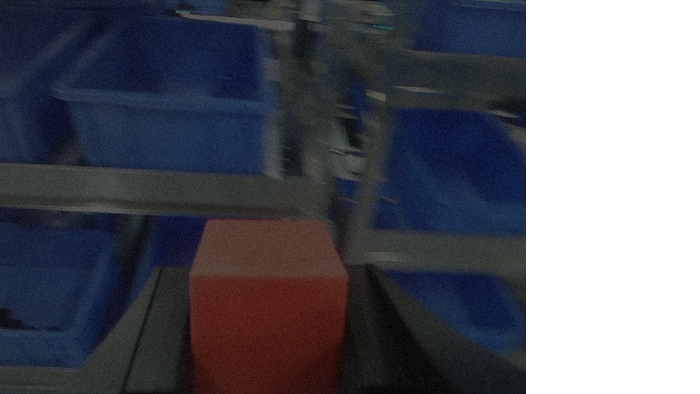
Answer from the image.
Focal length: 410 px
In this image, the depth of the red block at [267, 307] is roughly 89 mm.
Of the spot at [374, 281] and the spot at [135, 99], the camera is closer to the spot at [374, 281].
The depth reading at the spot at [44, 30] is 1018 mm.
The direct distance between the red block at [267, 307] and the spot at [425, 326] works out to 32 mm.
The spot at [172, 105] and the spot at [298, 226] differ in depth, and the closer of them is the spot at [298, 226].
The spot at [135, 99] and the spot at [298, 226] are 613 mm apart.
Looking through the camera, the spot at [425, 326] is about 82 mm away.
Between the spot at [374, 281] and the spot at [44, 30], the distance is 1147 mm.
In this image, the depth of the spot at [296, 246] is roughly 98 mm.
